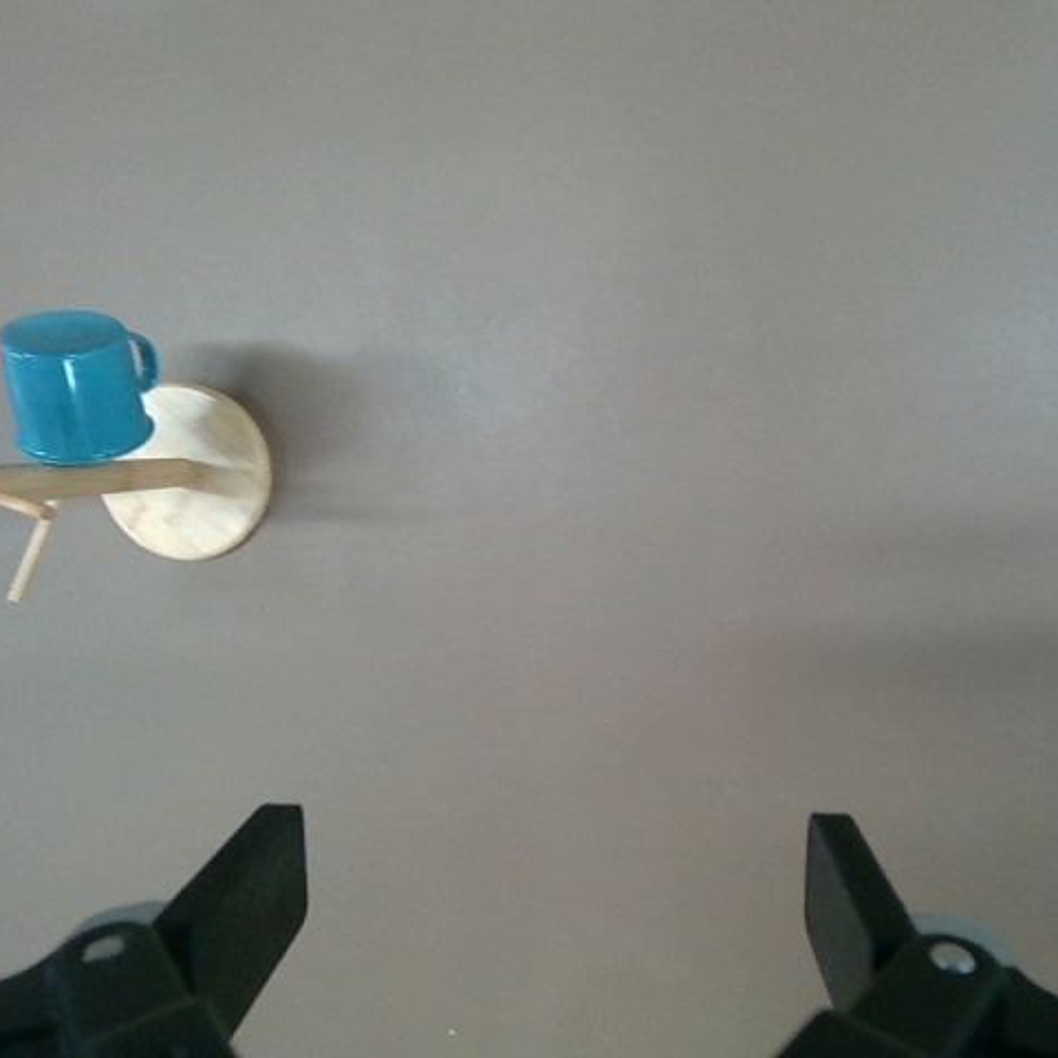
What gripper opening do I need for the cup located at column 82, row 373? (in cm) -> 8.8 cm
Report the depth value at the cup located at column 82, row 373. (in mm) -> 476 mm
